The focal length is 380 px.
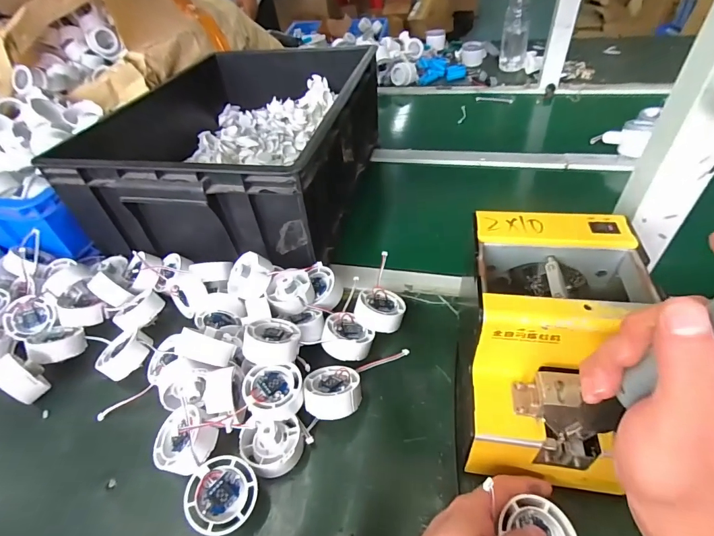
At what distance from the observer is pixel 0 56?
0.691 meters

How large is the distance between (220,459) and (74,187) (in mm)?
375

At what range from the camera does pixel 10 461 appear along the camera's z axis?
1.198ft

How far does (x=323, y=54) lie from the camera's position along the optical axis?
738mm

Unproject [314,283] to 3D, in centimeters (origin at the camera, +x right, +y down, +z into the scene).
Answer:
(-5.2, 1.9, 46.3)

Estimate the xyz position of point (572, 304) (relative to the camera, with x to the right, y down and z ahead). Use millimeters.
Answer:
(149, 25, 263)

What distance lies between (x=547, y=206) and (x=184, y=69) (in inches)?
38.09

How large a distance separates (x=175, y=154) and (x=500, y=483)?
719 millimetres

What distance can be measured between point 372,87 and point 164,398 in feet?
1.982

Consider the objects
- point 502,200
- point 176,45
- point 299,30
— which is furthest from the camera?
point 299,30

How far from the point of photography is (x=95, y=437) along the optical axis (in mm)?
373

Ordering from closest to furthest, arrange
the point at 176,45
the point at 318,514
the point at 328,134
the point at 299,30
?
the point at 318,514
the point at 328,134
the point at 176,45
the point at 299,30

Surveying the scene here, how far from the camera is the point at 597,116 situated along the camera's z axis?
2.834 feet

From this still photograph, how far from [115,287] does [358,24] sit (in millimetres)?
1982

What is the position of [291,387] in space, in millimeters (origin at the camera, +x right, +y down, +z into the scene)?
(-61, 111, 353)

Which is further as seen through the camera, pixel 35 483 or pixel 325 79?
pixel 325 79

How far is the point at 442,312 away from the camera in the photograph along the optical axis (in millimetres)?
450

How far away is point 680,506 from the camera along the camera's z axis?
16.4 cm

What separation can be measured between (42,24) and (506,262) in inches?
36.82

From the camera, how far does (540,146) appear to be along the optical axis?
97.3 cm

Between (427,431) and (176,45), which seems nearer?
(427,431)

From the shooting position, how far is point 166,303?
18.87 inches

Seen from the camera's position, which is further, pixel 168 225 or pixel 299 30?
pixel 299 30
